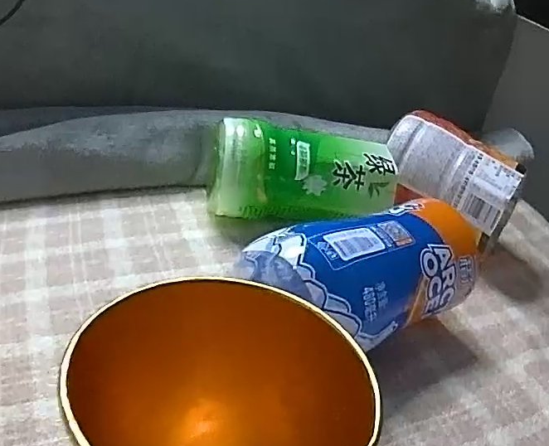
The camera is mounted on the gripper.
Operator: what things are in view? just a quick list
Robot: three bottles, a shiny orange bowl, plaid cloth, grey cushioned fabric
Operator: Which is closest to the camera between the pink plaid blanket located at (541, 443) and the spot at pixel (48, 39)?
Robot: pink plaid blanket located at (541, 443)
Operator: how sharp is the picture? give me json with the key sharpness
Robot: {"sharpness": "a bit soft, but labels are partly readable"}
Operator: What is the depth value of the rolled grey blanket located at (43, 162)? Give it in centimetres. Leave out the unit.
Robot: 31
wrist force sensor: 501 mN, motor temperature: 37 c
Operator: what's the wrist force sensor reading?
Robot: 501 mN
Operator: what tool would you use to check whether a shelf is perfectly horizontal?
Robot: a spirit level
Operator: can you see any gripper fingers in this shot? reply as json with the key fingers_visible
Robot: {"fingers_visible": false}
